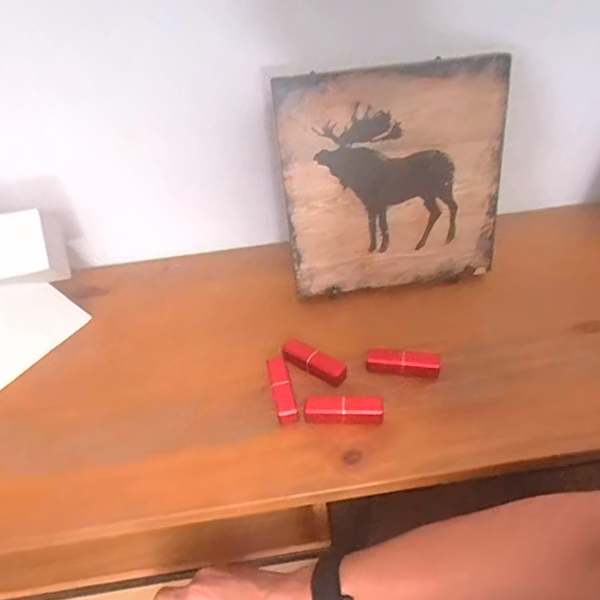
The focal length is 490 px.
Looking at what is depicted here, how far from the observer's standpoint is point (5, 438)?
0.509m

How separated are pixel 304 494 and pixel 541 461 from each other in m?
0.222

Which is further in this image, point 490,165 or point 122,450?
point 490,165

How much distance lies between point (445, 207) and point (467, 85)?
135mm

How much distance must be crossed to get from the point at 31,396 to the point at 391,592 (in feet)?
1.405

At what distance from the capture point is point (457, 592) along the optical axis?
1.242 feet

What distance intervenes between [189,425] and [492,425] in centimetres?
30.8

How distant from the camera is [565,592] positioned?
0.347 metres

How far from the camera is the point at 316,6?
2.244 ft

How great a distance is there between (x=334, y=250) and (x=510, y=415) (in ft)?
0.891

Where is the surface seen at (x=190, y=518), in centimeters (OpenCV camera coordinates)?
(-9.8, 19.6, 44.0)

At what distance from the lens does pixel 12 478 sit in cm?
47.1

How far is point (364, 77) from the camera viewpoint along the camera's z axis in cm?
50.9

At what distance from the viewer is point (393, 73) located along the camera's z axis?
0.513 meters

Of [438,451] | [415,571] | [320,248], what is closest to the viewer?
[415,571]

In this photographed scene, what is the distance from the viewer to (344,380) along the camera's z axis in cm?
53.1

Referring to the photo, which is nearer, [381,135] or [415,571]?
[415,571]

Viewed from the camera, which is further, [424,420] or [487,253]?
[487,253]

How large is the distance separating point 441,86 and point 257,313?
13.06 inches

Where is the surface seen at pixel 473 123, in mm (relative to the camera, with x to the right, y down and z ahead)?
(193, -196, 546)

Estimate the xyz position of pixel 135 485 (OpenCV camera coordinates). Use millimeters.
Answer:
(-154, 174, 462)

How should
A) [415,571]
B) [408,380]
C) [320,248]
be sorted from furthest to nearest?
[320,248], [408,380], [415,571]

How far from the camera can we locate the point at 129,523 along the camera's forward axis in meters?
0.435
